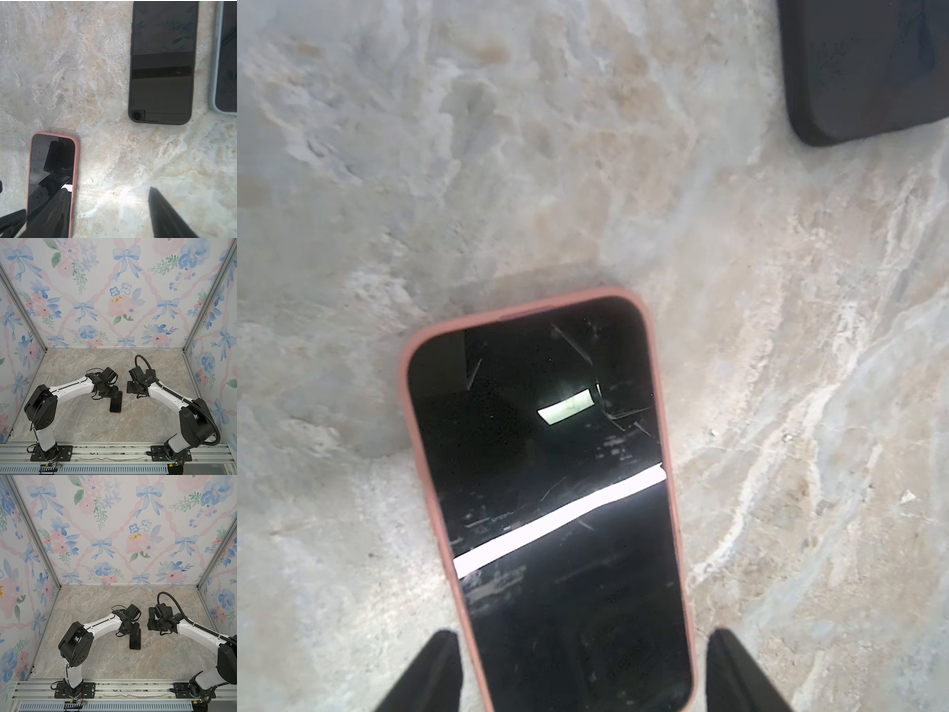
What's the along-axis gap between the gripper tips and the phone at column 549, row 534? A rough figure will do. Don't use digits. -> Five centimetres
